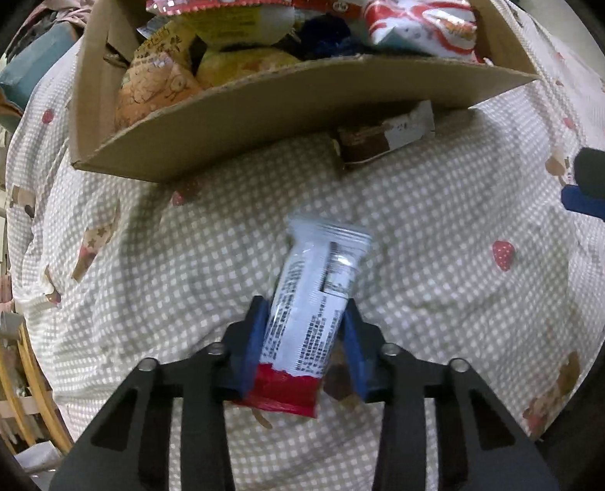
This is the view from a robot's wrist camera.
Depth estimate for point 382,316, please. (Unit: cm) No need to be exact. Reply in plain English.
Answer:
Somewhere near 11 centimeters.
Distance to point 268,242 exceeds distance to point 142,145 by how much, in cm? No need to be exact. Reply in plain English.
Answer:
by 5 centimeters
depth of point 465,163
(Unit: cm) No need to be exact. Reply in plain English.
Answer:
Close to 13 centimeters.
Of point 241,430 and point 396,157, which one is farther from the camera? Reply in plain English.
Answer:
The more distant is point 396,157.
So how far away from us is point 213,173 in this picture, in cm? No need to be exact. Reply in plain English.
Answer:
The depth is 14 centimeters.
Distance, point 142,145 to point 382,316, in cm? No need to be exact. Reply in plain English.
Answer:
I'd say 14 centimeters.
